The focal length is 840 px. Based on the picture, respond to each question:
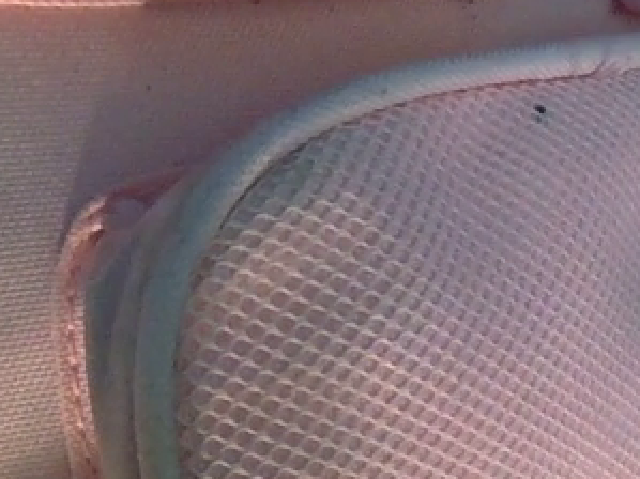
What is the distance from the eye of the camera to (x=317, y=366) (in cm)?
10.6

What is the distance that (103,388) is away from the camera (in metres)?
0.097

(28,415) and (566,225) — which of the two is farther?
(566,225)

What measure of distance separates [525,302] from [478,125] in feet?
0.091

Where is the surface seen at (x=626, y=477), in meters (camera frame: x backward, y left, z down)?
(-0.139, -0.052, 0.040)

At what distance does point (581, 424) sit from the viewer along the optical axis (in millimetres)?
133

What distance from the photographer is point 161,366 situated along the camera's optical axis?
0.314 feet

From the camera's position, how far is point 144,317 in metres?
0.097

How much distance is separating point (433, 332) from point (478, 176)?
1.01 inches

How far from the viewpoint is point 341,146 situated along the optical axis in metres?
0.113

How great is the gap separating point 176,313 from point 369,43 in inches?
2.66

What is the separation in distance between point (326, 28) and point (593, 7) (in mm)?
66

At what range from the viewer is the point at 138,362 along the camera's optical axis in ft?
0.314

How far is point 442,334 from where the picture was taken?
0.384 ft

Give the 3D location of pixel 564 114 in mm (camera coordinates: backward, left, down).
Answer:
(-140, -40, -20)

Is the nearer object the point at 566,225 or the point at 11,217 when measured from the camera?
the point at 11,217

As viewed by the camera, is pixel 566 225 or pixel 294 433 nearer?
pixel 294 433

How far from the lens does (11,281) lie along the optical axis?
0.349ft

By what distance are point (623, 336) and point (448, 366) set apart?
0.042 meters

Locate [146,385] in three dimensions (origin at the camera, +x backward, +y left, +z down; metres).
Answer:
(-0.095, 0.020, 0.017)

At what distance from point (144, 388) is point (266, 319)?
0.017m
